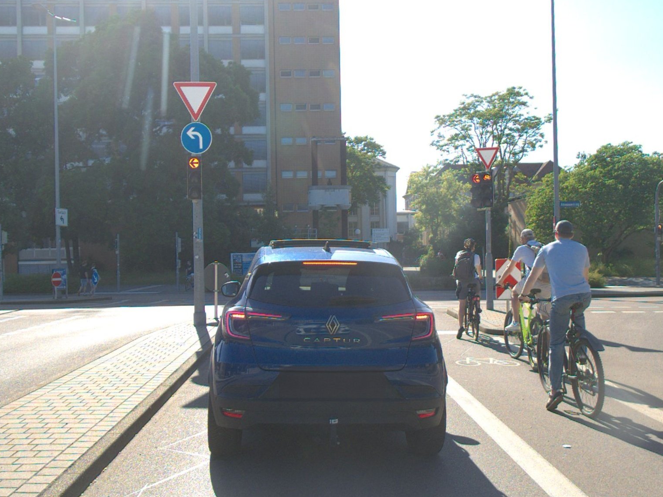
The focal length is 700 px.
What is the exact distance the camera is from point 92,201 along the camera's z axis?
48.4m

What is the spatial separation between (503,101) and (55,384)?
208ft

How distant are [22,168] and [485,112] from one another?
41.8m

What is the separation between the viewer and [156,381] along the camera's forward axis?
778cm

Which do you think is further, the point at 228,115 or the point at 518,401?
the point at 228,115

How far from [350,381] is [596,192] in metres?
41.0

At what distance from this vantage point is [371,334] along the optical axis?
4883 mm

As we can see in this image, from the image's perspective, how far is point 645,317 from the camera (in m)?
15.6

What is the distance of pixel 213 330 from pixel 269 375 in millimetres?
8185

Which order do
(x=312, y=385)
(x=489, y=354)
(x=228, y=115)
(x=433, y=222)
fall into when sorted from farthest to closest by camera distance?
1. (x=433, y=222)
2. (x=228, y=115)
3. (x=489, y=354)
4. (x=312, y=385)

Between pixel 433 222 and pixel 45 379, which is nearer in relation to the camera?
pixel 45 379

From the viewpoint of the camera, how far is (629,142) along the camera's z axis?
48.0 metres

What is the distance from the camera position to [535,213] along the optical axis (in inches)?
1834

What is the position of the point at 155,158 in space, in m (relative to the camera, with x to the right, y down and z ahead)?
(-12.45, -6.06, 49.75)

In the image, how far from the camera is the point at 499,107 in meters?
66.9

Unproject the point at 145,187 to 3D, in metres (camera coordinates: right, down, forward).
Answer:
(-14.60, -4.58, 55.26)

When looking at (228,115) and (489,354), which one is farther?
(228,115)

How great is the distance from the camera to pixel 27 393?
7.56 meters

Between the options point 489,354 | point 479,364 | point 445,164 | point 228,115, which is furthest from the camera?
point 445,164

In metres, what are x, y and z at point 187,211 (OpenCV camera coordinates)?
(-10.71, -2.61, 52.25)

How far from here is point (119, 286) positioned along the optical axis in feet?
145

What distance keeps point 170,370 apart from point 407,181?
7232 cm

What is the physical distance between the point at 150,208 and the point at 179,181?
1358 centimetres
